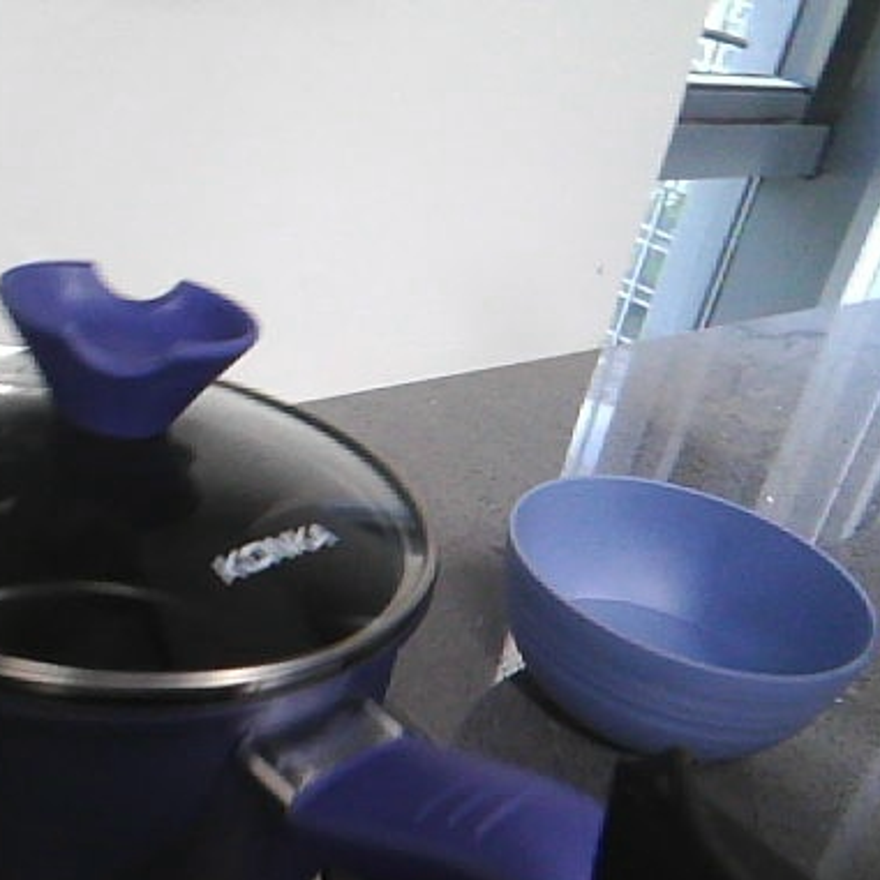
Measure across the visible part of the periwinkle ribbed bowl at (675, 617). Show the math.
Actual span ~ 14.1 cm
Edge pixels: (510, 597), (874, 645)
Span in the image = sqrt((874 - 510)**2 + (645 - 597)**2) = 367 px
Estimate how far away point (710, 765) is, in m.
0.443
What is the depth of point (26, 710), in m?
0.215
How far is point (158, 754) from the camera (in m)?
0.227
